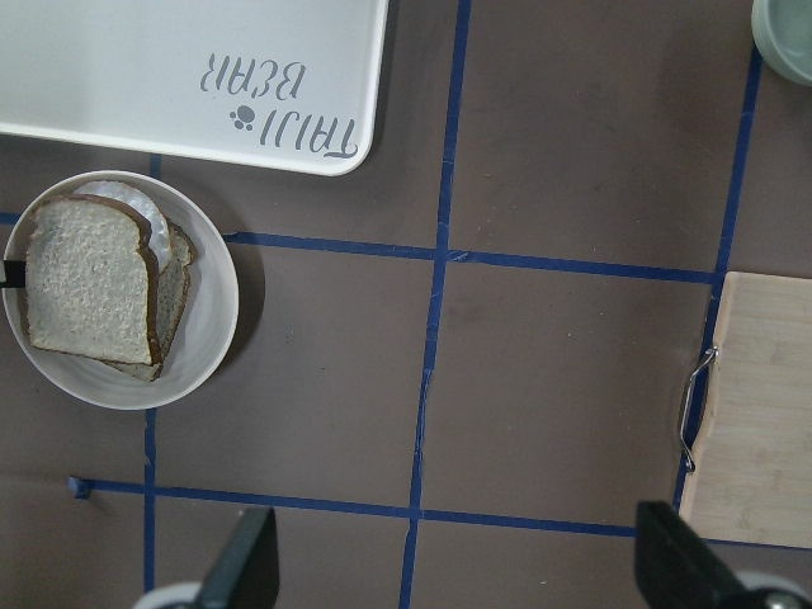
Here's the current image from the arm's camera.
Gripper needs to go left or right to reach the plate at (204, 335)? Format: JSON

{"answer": "left"}

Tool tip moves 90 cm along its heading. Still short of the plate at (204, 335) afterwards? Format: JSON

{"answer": false}

